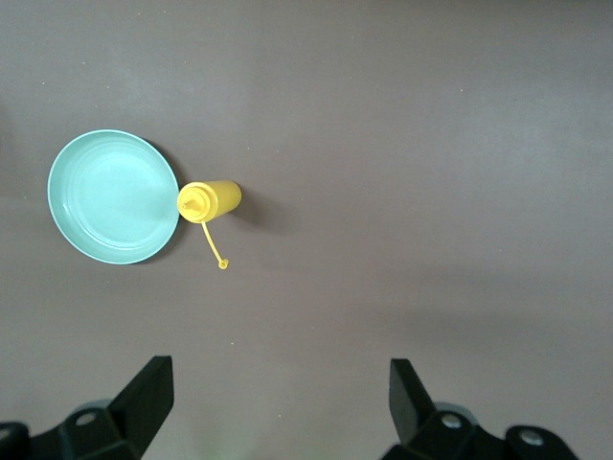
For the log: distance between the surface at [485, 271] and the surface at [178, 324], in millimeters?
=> approx. 494mm
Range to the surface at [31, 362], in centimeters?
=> approx. 62.3cm
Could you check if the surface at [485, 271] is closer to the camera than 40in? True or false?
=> true
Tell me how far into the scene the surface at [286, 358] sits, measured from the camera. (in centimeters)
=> approx. 60.7cm
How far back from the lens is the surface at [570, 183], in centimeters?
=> approx. 54.3cm
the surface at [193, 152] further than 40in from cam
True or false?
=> false
